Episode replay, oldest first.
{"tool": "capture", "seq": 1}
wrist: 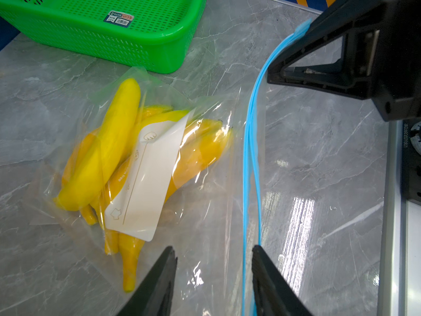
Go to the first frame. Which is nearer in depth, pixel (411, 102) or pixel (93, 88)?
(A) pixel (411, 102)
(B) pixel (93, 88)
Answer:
A
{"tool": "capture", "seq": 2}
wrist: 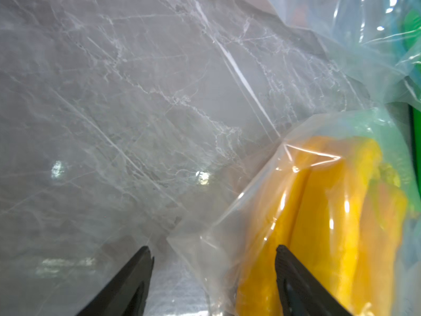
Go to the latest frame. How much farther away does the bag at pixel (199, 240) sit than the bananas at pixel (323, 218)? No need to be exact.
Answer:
0.02m
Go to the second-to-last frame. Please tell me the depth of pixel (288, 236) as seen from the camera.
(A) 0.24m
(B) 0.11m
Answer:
A
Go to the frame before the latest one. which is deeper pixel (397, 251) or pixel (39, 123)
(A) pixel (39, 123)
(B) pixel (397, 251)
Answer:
A
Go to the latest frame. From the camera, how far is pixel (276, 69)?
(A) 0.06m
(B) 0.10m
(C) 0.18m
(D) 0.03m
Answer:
C
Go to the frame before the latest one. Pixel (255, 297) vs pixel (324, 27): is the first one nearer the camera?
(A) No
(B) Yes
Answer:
B
